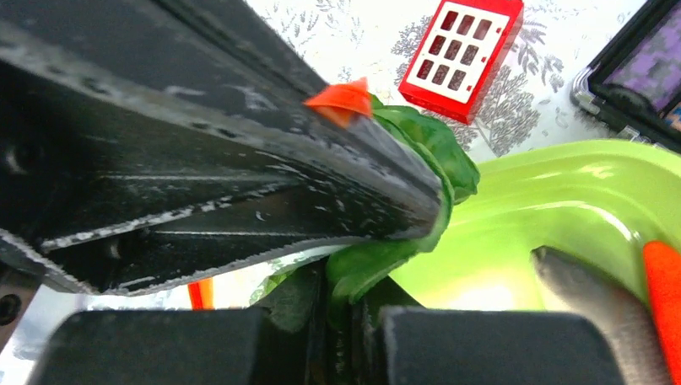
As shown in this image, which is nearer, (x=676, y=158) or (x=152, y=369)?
(x=152, y=369)

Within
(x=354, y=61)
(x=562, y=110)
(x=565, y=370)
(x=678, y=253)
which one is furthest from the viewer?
(x=354, y=61)

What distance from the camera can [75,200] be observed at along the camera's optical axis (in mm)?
69

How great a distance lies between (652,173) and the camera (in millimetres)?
194

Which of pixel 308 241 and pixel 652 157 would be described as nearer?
pixel 308 241

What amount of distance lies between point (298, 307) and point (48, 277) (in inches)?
2.02

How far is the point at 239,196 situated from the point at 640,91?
27.2 cm

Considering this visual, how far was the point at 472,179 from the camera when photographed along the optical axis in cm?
12.0

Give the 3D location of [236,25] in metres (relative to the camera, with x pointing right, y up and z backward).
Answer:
(-0.017, 0.028, -0.061)

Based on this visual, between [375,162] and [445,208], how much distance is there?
1.01 inches

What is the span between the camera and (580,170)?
22.0 cm

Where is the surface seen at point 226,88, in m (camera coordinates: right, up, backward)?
(-0.017, 0.016, -0.054)

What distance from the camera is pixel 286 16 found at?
0.410 meters

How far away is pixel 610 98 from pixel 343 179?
0.258 metres

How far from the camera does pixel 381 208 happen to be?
0.249ft

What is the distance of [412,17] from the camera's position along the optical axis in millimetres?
348

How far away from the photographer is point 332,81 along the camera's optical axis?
0.377m

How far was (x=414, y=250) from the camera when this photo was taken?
8.9 cm

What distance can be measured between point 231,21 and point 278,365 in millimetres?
53

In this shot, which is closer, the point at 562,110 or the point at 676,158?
the point at 676,158

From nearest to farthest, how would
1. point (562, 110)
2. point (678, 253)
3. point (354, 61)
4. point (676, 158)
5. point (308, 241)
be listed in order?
point (308, 241), point (676, 158), point (678, 253), point (562, 110), point (354, 61)

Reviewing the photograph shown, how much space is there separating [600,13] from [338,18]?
23.1 cm

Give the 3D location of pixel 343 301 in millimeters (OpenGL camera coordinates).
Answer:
(1, -25, -85)
